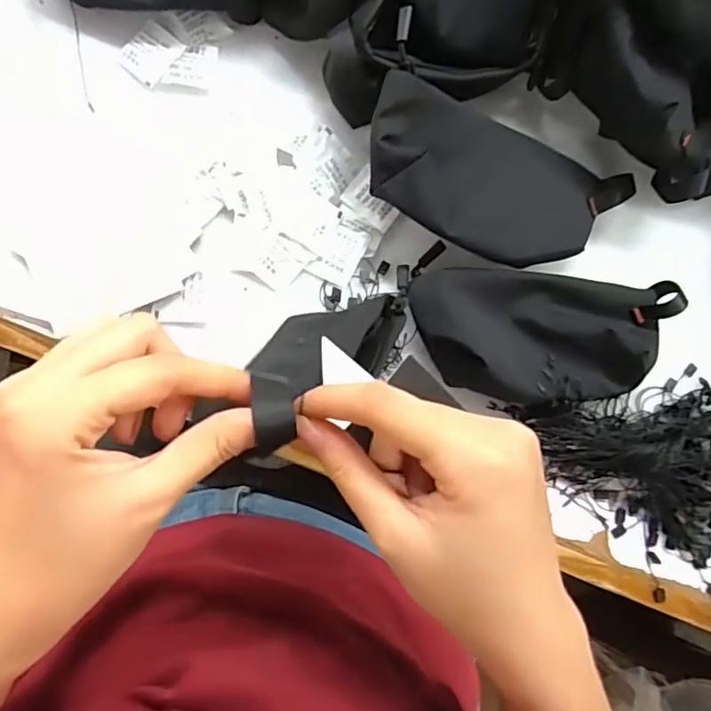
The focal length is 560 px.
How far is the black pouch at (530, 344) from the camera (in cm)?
40.8
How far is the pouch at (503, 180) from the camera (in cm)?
40.0
